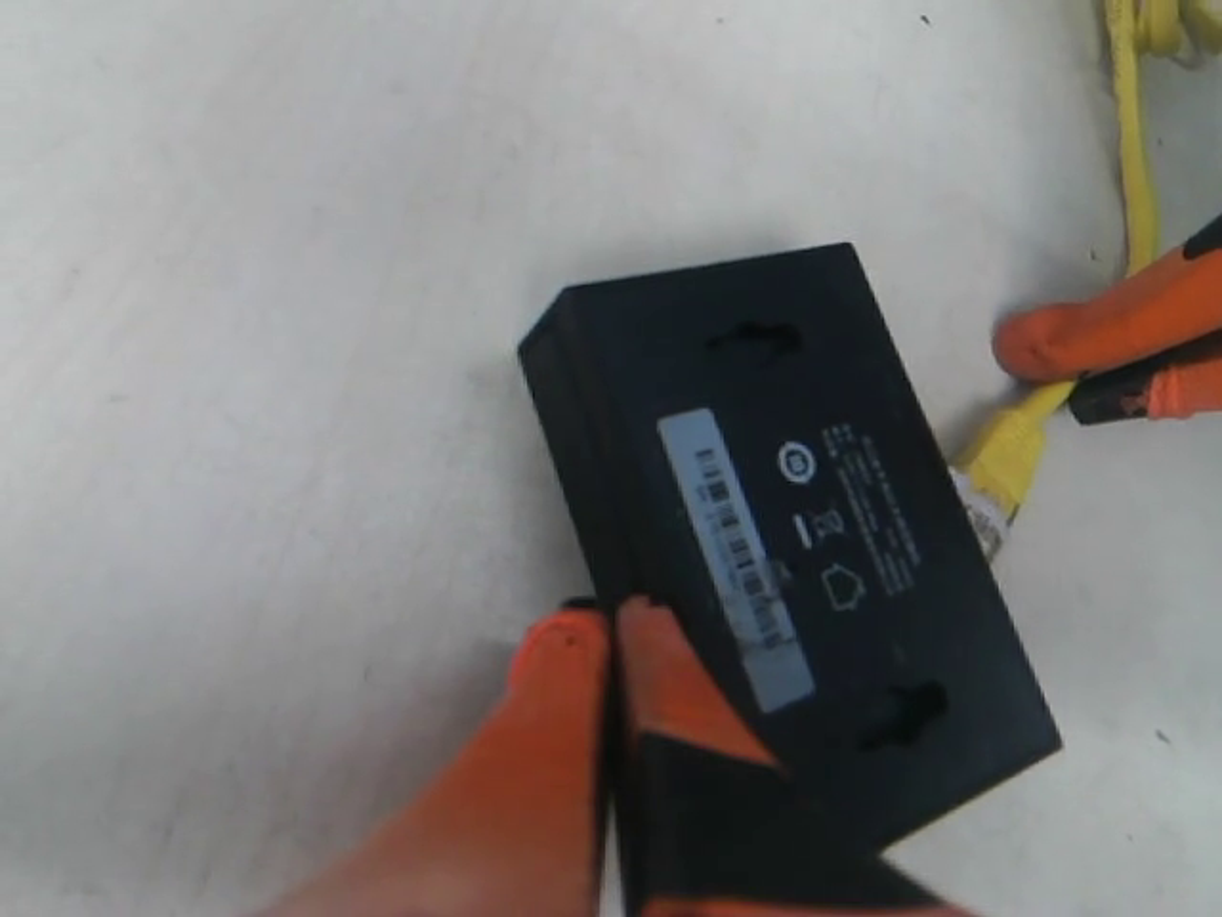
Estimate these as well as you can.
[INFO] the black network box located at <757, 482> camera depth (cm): 12.0
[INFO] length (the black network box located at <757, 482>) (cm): 7.5
